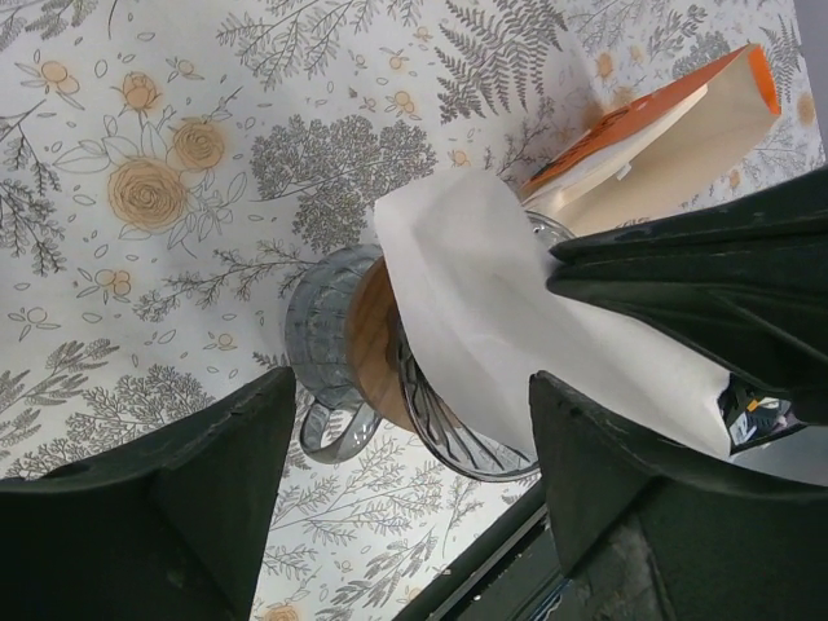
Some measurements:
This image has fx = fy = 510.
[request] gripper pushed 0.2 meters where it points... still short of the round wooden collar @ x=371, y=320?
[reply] no
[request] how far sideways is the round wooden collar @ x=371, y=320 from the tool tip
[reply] 1.9 centimeters to the left
